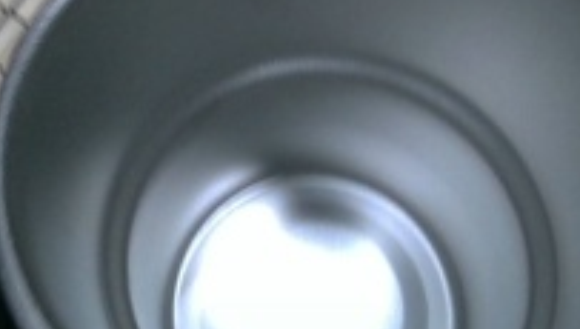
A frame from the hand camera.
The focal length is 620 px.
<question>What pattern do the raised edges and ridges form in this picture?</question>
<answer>Nested rings</answer>
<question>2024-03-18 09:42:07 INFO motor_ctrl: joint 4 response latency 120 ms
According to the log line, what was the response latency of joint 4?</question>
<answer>The response latency of joint 4 was 120 ms.</answer>
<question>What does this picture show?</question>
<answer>It shows a close-up view into a round, grey metallic container with a bright, shiny bottom.</answer>
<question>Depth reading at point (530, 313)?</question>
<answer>85 millimeters</answer>
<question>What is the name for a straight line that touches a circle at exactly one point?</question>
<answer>A tangent</answer>
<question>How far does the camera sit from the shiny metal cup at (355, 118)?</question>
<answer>103 millimeters</answer>
